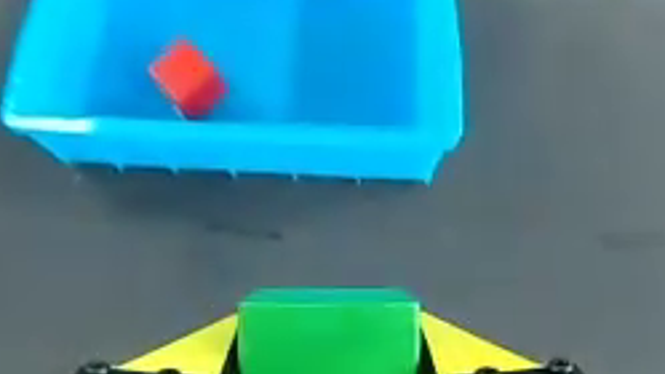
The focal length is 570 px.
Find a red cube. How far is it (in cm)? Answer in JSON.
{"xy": [185, 76], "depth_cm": 29.4}
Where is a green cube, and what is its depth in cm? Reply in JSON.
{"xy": [327, 351], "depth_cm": 9.3}
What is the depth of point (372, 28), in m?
0.341
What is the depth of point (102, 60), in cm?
33.4
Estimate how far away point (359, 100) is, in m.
0.322
